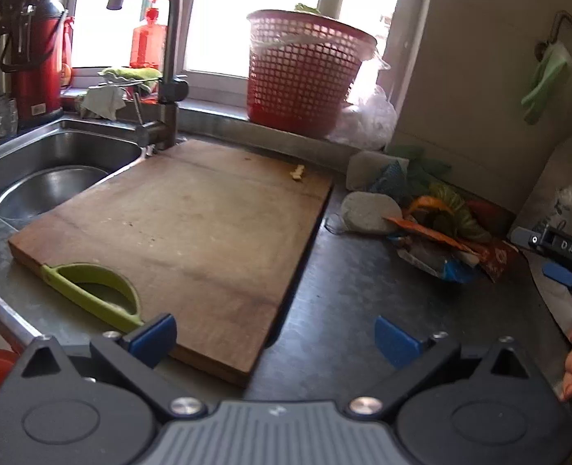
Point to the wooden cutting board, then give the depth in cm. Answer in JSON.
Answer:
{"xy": [188, 236], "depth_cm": 28.1}

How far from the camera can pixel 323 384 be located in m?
0.198

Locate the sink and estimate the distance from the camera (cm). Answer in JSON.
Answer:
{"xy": [49, 170], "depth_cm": 52.9}

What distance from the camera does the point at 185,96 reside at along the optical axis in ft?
1.521

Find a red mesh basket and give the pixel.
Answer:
[303, 72]

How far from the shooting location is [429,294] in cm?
31.0

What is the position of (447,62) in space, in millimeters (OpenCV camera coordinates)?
(279, -294, 415)

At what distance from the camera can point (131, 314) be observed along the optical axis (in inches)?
7.90

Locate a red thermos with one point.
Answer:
(37, 56)

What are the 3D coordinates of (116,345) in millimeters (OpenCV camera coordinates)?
(-52, 35, 80)

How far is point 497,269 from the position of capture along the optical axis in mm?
365

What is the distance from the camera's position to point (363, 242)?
0.367 meters

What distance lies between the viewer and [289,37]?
0.403 meters

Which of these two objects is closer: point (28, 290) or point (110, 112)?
point (28, 290)

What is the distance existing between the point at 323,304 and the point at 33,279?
0.272m

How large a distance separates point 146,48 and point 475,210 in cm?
74.3

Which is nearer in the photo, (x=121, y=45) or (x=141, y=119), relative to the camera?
(x=141, y=119)

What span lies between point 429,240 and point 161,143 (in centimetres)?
44.2

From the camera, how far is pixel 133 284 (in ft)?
0.696

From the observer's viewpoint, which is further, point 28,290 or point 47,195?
point 47,195

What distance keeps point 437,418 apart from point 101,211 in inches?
13.01
